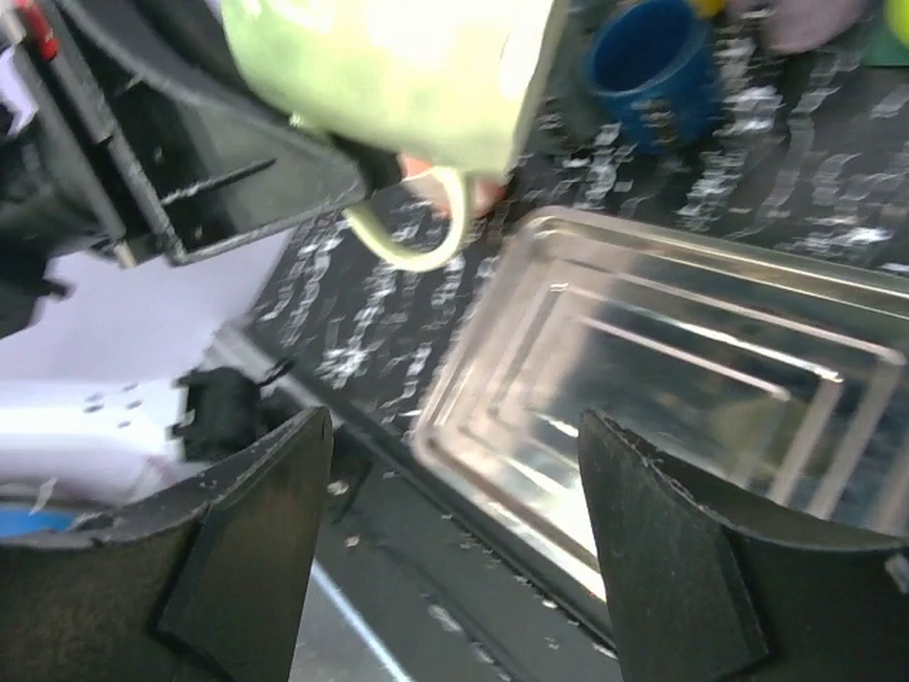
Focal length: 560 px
<question>Does the hand's line of travel pass the green mug at a distance of 30 mm or less?</question>
<answer>no</answer>
<question>Align with the tray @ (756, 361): left or right?</question>
<answer>right</answer>
<question>Camera-to-tray range?</question>
<answer>roughly 363 mm</answer>
<question>How far is it, along the gripper's heading, from the fingertips to the green mug?</question>
<answer>roughly 59 mm</answer>
